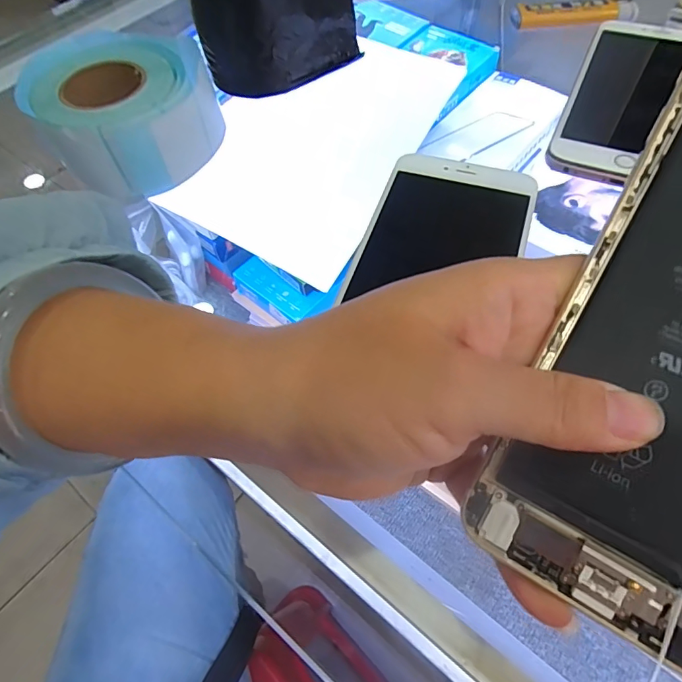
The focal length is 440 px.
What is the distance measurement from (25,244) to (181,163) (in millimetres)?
114

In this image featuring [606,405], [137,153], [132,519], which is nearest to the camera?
[606,405]

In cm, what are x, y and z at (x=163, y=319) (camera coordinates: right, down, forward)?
(-5.2, -0.6, 13.1)

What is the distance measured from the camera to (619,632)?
0.105m

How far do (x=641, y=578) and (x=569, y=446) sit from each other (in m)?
0.039

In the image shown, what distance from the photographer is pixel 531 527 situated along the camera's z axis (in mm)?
116

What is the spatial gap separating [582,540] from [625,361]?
0.048 meters

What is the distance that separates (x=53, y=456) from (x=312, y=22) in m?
0.276

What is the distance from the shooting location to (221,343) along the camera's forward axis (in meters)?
0.123

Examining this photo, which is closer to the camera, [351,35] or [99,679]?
[351,35]

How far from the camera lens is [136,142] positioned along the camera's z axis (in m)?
0.226

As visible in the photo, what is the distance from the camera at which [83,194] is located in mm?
176

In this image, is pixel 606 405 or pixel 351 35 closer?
pixel 606 405

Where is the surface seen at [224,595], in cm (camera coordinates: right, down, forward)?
(-12.5, 27.4, 47.0)

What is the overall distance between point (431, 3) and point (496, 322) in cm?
63.3

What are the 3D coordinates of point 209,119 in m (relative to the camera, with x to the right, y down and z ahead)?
(-0.072, -0.122, 0.250)

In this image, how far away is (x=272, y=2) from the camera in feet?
0.836

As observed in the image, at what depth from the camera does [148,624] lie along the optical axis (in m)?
0.420

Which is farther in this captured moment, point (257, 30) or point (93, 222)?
point (257, 30)

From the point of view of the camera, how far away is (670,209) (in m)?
0.114

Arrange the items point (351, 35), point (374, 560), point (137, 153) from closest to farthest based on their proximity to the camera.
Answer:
point (374, 560) → point (137, 153) → point (351, 35)

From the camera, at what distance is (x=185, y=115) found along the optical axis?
0.233 metres

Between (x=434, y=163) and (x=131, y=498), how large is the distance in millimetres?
444
